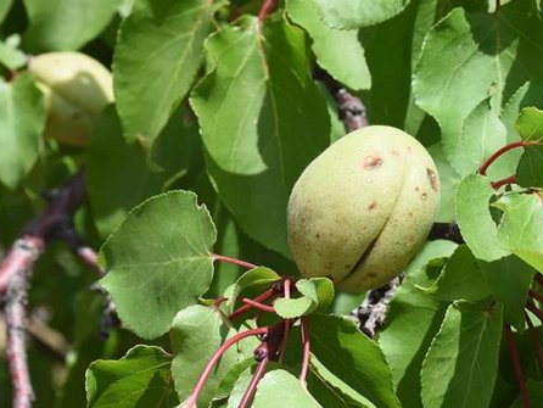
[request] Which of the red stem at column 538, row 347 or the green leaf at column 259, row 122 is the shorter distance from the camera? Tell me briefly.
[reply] the red stem
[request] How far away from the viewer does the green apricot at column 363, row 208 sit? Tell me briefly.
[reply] It's 18.3in away.
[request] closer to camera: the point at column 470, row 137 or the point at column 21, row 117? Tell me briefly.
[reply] Should be the point at column 470, row 137.
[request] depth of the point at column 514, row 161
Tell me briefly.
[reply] Estimated at 19.0in.
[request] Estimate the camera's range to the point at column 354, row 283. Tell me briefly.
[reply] It's about 18.9in away.
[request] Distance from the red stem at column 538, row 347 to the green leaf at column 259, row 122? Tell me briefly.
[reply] Estimated: 4.8in.
